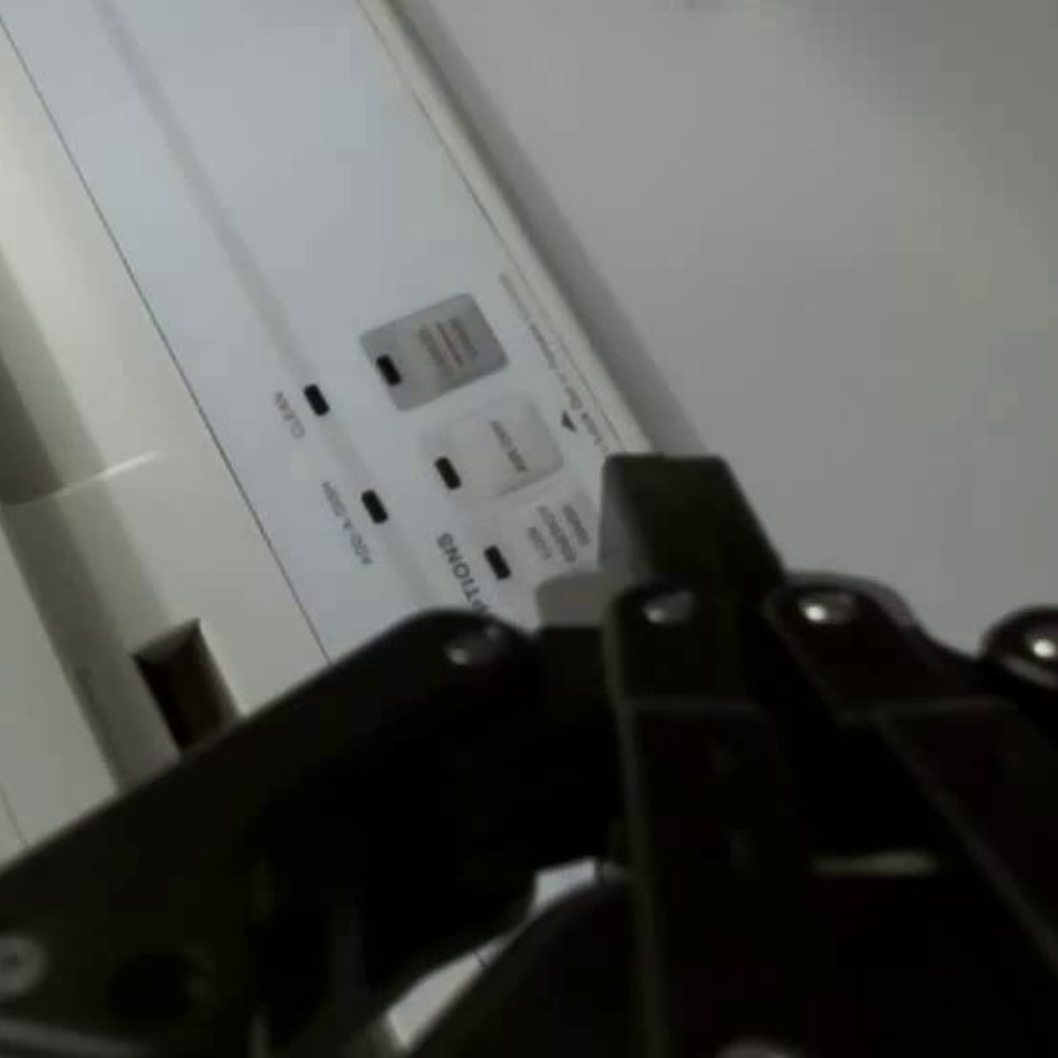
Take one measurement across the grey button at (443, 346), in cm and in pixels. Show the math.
Physical size ≈ 2.3 cm
Edges: (381, 375), (488, 326)
Size in pixels = sqrt((488 - 381)^2 + (375 - 326)^2) = 118 px
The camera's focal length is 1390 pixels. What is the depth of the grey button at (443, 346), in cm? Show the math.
Distance = focal length * physical size / size in pixels = 1390 * 2.3 / 118 = 27.1 cm
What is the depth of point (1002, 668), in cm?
11.9
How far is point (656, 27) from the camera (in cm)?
33.5
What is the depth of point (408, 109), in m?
0.279
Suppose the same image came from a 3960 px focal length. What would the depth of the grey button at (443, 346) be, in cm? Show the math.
Distance = focal length * physical size / size in pixels = 3960 * 2.3 / 118 = 77.2 cm
